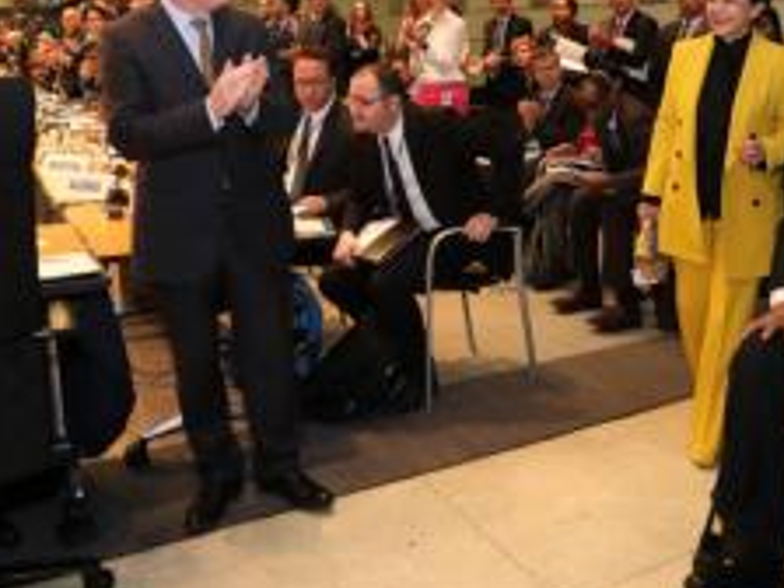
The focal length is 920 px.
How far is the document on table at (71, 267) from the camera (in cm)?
256.0
